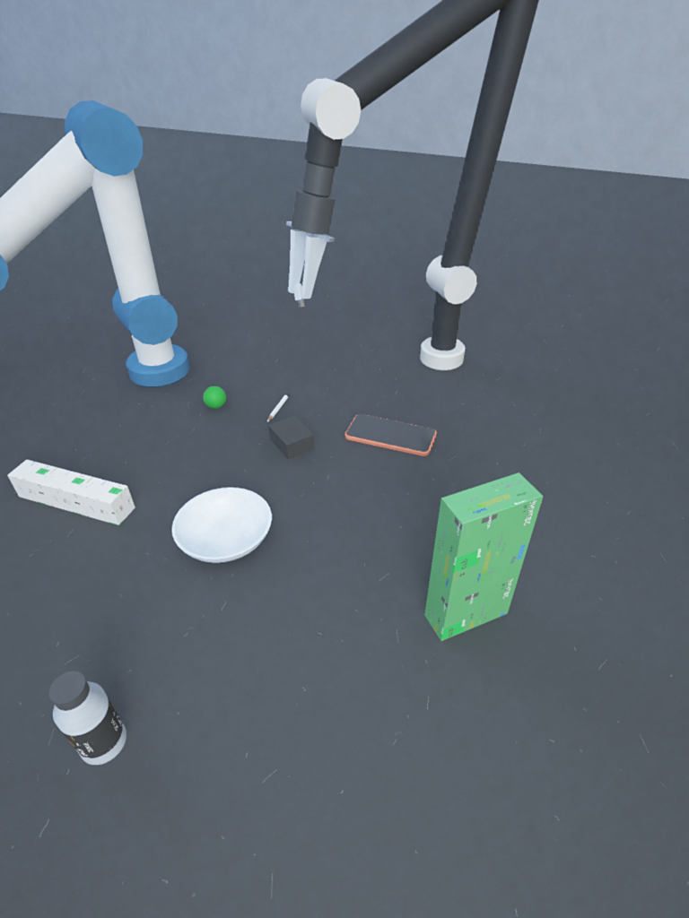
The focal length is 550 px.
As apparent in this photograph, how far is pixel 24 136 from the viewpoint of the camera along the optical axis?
3016 millimetres

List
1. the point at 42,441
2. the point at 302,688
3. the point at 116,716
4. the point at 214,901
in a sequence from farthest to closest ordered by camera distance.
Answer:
1. the point at 42,441
2. the point at 302,688
3. the point at 116,716
4. the point at 214,901

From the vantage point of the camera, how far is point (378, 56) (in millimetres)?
757

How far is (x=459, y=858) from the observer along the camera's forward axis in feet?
1.57

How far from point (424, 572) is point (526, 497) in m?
0.22

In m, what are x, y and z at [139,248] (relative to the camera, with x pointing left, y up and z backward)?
(0.343, 0.352, -0.924)

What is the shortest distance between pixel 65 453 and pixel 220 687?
1.697 ft

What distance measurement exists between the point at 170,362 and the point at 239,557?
513 millimetres

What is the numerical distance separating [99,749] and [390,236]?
1.57m

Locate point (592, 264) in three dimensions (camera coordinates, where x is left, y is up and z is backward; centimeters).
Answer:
(-68.1, 53.5, -151.7)

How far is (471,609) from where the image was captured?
2.034 ft

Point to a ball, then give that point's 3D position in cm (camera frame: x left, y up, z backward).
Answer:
(214, 397), at (22.9, 10.9, -97.7)

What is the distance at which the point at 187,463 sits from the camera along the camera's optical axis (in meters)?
0.89

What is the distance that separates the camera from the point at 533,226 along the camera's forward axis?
5.798ft

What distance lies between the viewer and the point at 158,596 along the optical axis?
690 millimetres

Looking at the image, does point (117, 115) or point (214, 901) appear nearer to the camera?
point (214, 901)

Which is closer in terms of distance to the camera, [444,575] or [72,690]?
[72,690]

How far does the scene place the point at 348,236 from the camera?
1.71m
